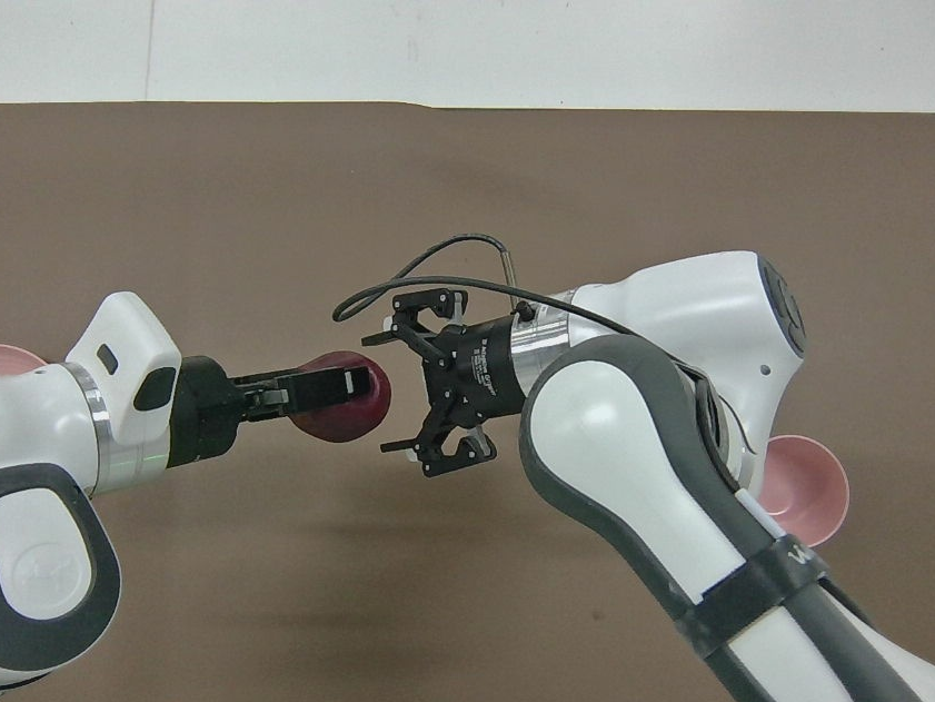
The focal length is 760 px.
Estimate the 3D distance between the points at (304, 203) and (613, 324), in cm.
54.4
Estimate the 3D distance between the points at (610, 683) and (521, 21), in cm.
80.7
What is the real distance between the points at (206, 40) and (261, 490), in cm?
55.8
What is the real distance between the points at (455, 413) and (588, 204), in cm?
41.8
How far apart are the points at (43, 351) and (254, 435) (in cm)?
26.2
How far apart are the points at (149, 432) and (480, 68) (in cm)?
66.8
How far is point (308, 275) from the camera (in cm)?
89.8
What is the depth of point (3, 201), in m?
0.91
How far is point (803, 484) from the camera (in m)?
0.86
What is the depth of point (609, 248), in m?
0.91
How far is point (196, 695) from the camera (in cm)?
82.7
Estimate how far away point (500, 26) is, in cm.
95.8
